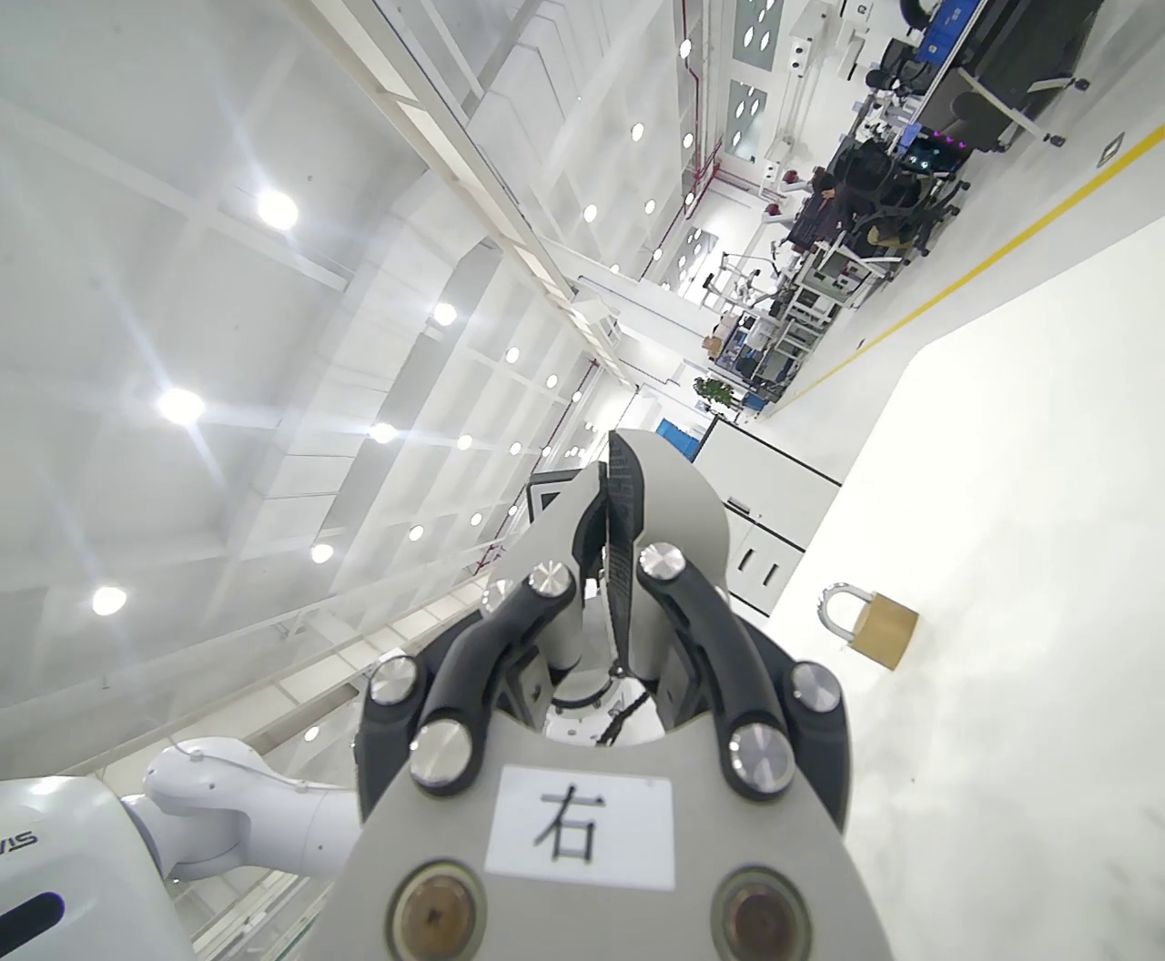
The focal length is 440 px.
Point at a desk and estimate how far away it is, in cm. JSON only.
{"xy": [1003, 440], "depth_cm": 29.0}
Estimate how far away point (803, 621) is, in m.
0.460
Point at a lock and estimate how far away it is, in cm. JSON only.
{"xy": [874, 627], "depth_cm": 29.1}
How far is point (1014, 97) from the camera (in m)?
2.032
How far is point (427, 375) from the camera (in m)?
4.176
